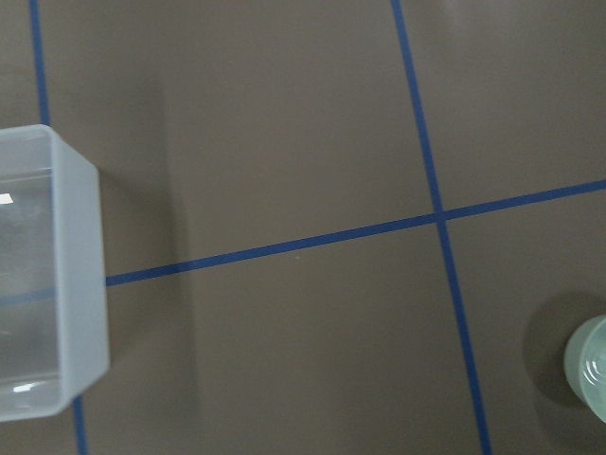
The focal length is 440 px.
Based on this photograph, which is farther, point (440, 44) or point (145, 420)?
point (440, 44)

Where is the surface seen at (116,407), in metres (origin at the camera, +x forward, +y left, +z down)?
(0.450, 0.191, 0.181)

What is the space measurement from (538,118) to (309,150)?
0.832ft

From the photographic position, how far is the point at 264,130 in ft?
1.57

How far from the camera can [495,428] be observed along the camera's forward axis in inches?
17.69

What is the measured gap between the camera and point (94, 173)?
46.2 cm

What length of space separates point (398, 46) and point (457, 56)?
67 mm

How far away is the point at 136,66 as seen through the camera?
48.4 cm

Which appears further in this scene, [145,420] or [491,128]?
[491,128]

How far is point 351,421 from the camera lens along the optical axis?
0.45 metres

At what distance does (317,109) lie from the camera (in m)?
0.48

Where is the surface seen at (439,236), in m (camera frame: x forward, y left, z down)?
(0.468, -0.145, 0.007)

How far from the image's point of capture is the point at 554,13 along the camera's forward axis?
49.3 cm

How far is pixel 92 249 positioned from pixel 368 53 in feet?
1.17

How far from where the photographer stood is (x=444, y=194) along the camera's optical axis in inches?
18.60

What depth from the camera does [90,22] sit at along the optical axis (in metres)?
0.49

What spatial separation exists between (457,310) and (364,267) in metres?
0.11

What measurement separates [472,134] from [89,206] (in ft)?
1.33

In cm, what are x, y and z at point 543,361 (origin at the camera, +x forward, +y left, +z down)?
(45.6, -25.0, 13.7)

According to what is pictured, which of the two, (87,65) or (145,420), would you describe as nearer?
(145,420)

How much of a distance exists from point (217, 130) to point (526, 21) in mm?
366
